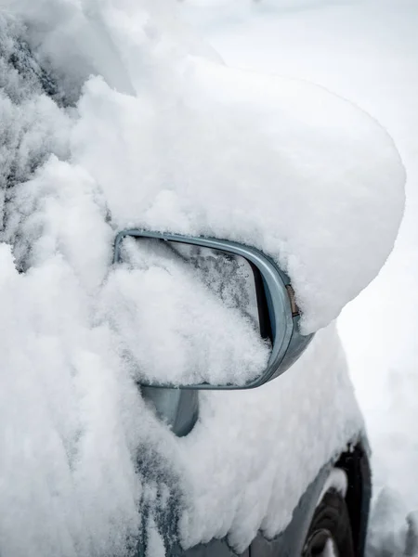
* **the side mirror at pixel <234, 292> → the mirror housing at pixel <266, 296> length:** 5 cm
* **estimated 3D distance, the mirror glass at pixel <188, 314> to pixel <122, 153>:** 21 cm
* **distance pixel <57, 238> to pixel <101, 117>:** 17 cm
